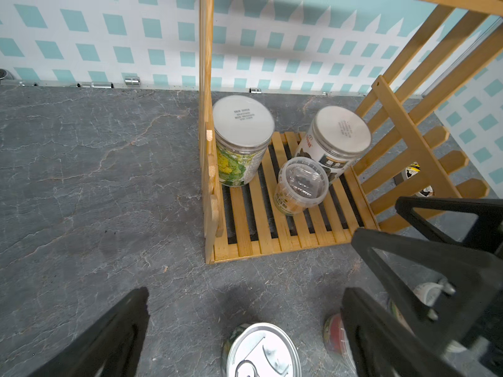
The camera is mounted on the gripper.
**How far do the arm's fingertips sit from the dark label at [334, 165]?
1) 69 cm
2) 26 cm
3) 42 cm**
2

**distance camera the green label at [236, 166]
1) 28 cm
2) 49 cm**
1

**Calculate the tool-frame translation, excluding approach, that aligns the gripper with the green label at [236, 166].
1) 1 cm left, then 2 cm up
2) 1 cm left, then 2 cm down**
2

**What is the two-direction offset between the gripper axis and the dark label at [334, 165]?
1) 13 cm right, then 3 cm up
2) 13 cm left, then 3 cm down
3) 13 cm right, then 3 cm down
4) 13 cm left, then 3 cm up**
3

